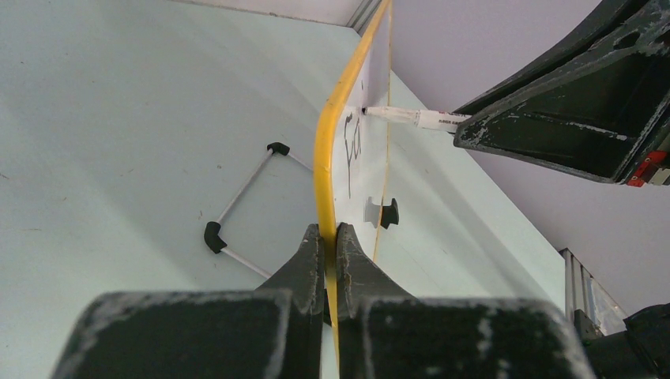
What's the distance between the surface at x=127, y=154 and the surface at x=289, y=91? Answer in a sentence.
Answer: The surface at x=289, y=91 lies at a distance from the surface at x=127, y=154 of about 25 cm.
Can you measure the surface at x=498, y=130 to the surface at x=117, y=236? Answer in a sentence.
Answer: In the real scene, the surface at x=498, y=130 and the surface at x=117, y=236 are separated by 25 cm, point to point.
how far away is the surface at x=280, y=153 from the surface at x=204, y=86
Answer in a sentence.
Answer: The vector from the surface at x=204, y=86 to the surface at x=280, y=153 has a length of 11 cm.
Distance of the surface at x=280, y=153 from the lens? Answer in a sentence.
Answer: The surface at x=280, y=153 is at a depth of 38 cm.
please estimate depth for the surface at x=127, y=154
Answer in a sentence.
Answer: Measured from the camera, the surface at x=127, y=154 is 27 cm away.
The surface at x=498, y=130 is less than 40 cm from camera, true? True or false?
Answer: True
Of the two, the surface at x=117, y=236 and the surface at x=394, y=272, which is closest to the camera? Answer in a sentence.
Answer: Depth-wise, of the surface at x=117, y=236 and the surface at x=394, y=272, the nearer is the surface at x=117, y=236.
